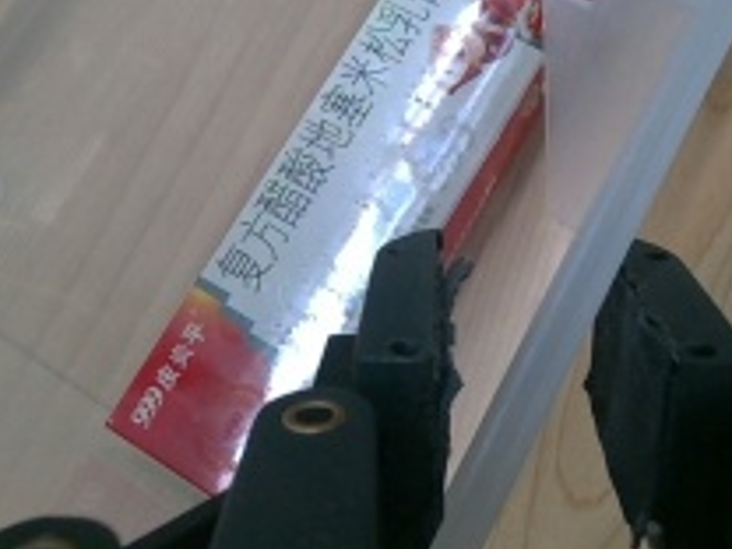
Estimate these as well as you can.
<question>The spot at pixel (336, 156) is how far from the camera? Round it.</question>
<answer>17 centimetres.</answer>
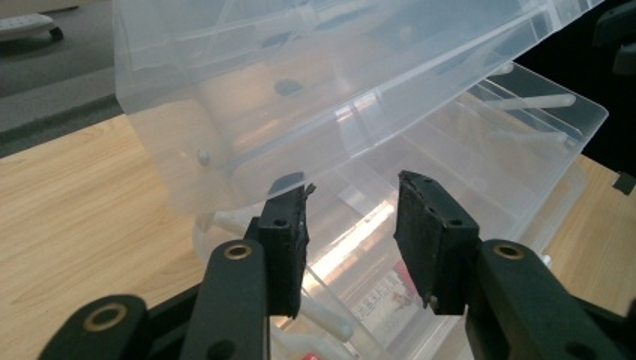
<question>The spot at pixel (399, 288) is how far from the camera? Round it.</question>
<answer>31 centimetres.</answer>
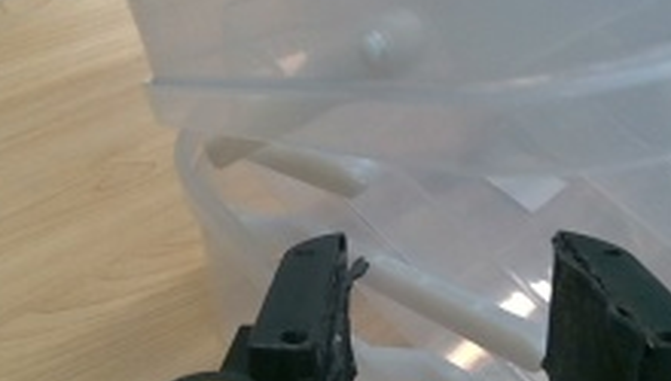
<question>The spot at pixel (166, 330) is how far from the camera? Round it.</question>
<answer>29 centimetres.</answer>
